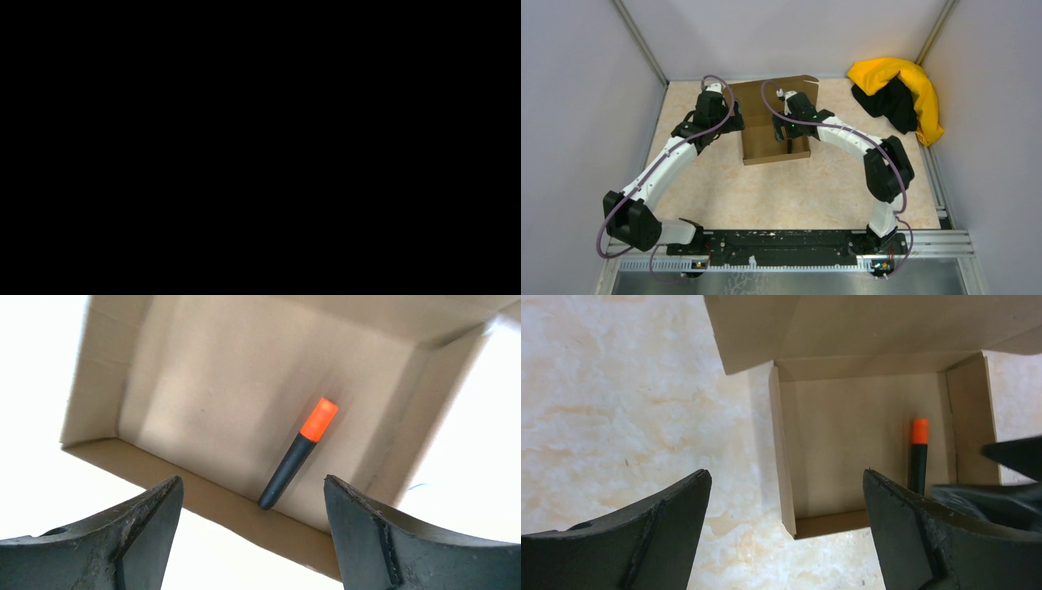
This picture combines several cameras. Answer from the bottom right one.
What direction, left or right, puts the gripper in line with the marker at (x=918, y=456)? Answer in a sentence. With respect to the fingers, the marker at (x=918, y=456) is located on the right.
Robot, how far forward along the gripper's axis is the marker at (x=918, y=456) from your fingertips? Answer in a sentence. Moving straight along its axis, the tool tip reaches the level of the marker at (x=918, y=456) after 12.8 cm.
